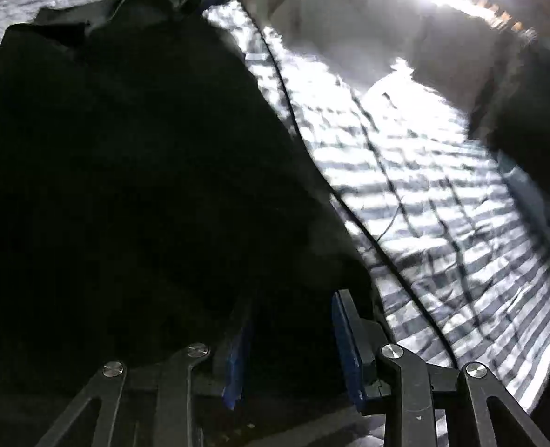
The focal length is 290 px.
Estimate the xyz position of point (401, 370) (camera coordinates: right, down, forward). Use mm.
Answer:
(33, 39, 64)

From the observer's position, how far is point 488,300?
0.189 metres

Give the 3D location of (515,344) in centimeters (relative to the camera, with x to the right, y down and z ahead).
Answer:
(21.7, 11.3, 17.6)

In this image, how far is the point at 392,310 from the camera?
15.9 cm

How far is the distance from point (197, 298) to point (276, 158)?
0.334 ft

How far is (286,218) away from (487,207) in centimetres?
25.1

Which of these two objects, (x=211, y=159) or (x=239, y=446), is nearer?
(x=239, y=446)

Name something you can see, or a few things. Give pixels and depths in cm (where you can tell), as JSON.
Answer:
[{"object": "striped bedsheet", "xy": [433, 201], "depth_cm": 22.5}, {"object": "black pants", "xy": [117, 183], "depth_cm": 14.1}, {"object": "black cable", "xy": [340, 201]}]

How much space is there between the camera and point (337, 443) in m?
0.110

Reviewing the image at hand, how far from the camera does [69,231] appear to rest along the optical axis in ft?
0.392

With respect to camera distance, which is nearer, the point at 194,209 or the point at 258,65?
the point at 194,209

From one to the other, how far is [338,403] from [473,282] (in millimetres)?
156

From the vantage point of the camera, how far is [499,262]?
0.720 ft

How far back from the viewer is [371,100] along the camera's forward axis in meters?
0.278

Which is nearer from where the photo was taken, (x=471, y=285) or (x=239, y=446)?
(x=239, y=446)

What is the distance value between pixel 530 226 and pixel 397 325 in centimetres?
32.0

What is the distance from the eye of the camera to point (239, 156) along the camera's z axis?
0.576 ft

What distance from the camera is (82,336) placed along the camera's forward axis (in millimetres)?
101
